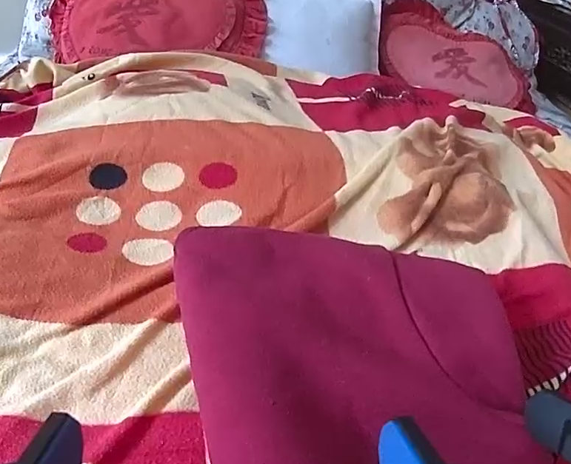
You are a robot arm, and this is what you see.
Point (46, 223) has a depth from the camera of 353 mm.
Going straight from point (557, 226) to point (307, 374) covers 402 mm.
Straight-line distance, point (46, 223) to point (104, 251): 66 mm.
